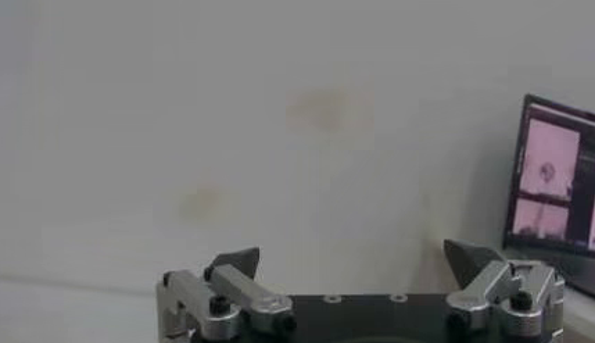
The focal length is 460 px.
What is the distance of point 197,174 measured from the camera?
709 millimetres

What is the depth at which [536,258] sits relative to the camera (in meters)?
0.675

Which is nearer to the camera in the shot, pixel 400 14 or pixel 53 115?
pixel 53 115

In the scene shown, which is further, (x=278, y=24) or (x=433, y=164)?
(x=433, y=164)

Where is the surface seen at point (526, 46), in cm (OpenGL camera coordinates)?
(42.4, 23.1, -80.2)

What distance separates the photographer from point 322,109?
73.9cm

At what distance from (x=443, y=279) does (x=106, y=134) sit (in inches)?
23.47

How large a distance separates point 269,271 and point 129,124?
1.010ft

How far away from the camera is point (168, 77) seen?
0.692m

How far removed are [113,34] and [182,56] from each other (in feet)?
0.326

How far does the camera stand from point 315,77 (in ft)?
2.401

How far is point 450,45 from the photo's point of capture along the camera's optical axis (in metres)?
0.773

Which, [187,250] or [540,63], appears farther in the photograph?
[540,63]

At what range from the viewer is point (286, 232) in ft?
2.430

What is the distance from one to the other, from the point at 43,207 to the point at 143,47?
0.866ft

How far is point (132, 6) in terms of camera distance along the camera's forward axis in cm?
67.2

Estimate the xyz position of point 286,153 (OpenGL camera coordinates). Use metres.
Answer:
(-0.016, 0.029, -0.733)

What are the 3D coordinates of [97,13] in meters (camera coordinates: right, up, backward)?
(-0.284, 0.226, -0.662)

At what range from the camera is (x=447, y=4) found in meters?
0.766

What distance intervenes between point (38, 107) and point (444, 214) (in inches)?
25.74

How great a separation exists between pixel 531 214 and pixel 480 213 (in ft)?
0.324

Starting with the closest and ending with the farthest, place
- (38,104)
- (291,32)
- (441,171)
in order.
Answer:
(38,104)
(291,32)
(441,171)

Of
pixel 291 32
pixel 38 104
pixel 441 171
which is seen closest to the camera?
pixel 38 104
